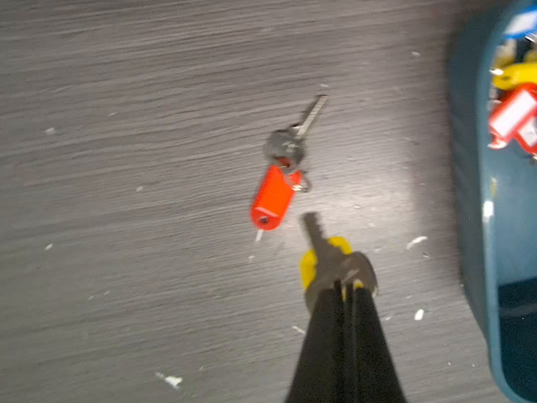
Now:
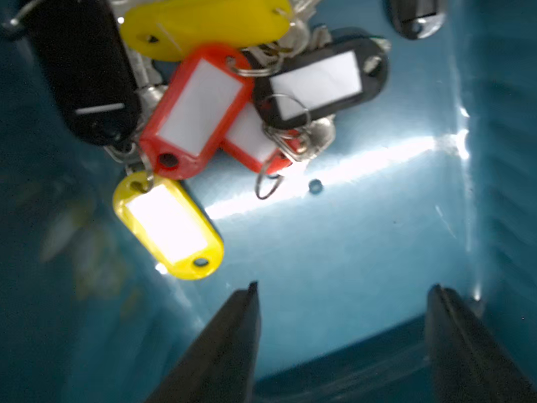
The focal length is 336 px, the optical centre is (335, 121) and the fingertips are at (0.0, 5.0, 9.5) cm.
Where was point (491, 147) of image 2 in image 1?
out of view
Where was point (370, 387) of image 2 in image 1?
out of view
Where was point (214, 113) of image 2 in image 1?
[519, 116]
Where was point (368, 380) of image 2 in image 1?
out of view
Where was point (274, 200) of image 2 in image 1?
[526, 169]
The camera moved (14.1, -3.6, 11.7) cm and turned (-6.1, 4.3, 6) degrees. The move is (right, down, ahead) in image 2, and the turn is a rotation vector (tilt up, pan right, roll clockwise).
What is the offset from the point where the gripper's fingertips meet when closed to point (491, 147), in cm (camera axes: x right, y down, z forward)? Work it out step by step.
In image 1: out of view, so can't triangulate
Estimated depth ≈ 13.5 cm
Right of the camera = (x − centre x) × depth ÷ focal length = (491 − 335) × 13.5 ÷ 336 = 6.3 cm
Down from the camera = (y − centre y) × depth ÷ focal length = (147 − 121) × 13.5 ÷ 336 = 1.0 cm
Offset = (right, down, depth) − fingertips = (6.3, 1.0, 13.5) − (0.0, 5.0, 9.5) = (6.3, -4.0, 4.0) cm
Between the fingers? no
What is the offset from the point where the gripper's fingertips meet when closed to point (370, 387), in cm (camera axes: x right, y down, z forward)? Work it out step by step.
In image 1: out of view, so can't triangulate
Estimated depth ≈ 16.8 cm
Right of the camera ≈ 1.8 cm
Down from the camera ≈ 12.5 cm
Offset = (right, down, depth) − fingertips = (1.8, 12.5, 16.8) − (0.0, 5.0, 9.5) = (1.8, 7.5, 7.3) cm
Between the fingers? no
